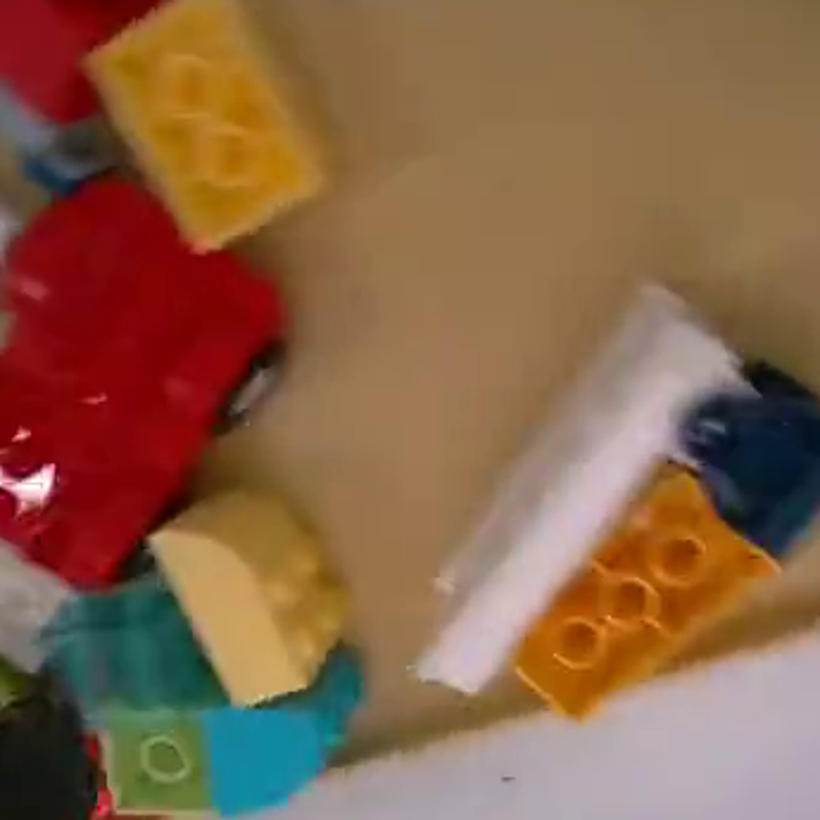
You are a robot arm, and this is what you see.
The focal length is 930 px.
TCP lateral offset to the blue block at (269, 749): 7 centimetres left
TCP lateral offset to the yellow block at (196, 96): 8 centimetres left
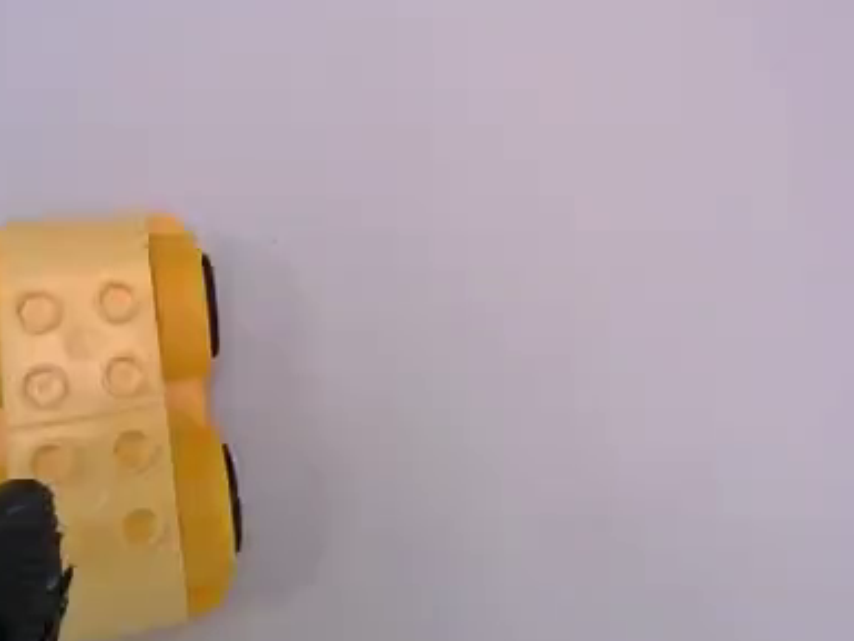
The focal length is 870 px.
TCP lateral offset to the studded yellow car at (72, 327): 9 centimetres left
